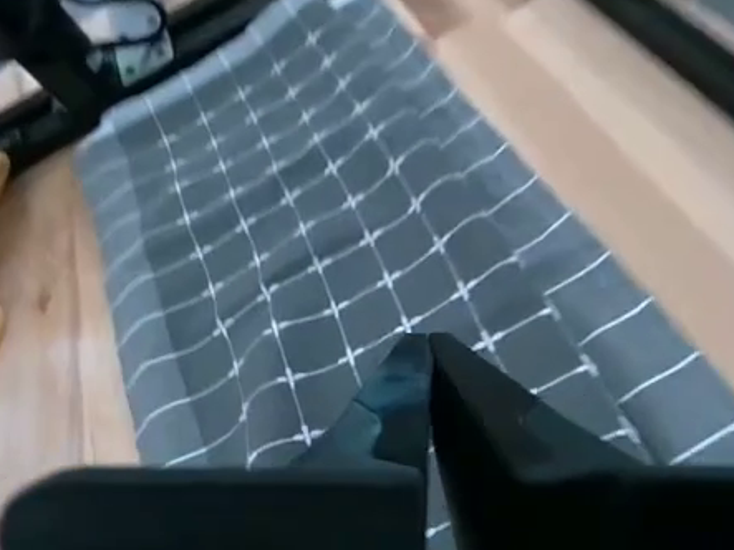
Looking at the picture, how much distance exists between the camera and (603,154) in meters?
0.298

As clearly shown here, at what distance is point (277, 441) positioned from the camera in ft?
0.870

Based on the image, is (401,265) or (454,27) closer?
(401,265)

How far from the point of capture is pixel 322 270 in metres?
0.316

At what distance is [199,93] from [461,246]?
0.270 m

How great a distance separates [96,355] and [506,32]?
348 mm

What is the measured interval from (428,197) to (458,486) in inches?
9.82

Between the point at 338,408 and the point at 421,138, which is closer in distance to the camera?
the point at 338,408

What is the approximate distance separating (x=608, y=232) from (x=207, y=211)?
10.14 inches

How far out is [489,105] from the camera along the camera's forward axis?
1.120ft

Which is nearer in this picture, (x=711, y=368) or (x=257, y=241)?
(x=711, y=368)

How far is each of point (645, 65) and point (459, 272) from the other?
0.565 feet

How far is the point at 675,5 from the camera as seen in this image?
1.032 ft

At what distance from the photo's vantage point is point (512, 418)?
0.070 meters

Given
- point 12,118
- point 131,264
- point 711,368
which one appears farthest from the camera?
point 12,118

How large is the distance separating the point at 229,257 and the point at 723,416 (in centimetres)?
27.8

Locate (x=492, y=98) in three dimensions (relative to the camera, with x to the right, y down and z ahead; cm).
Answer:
(8.1, -11.3, 34.2)

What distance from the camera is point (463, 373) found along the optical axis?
0.085m

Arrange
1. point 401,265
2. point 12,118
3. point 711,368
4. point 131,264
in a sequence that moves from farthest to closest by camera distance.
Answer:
point 12,118, point 131,264, point 401,265, point 711,368

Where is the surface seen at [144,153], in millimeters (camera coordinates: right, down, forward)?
(-175, -96, 426)

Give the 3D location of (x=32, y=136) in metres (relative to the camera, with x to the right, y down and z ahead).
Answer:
(-0.289, -0.120, 0.465)

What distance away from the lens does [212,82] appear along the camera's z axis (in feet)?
1.445

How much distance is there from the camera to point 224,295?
32.9 cm
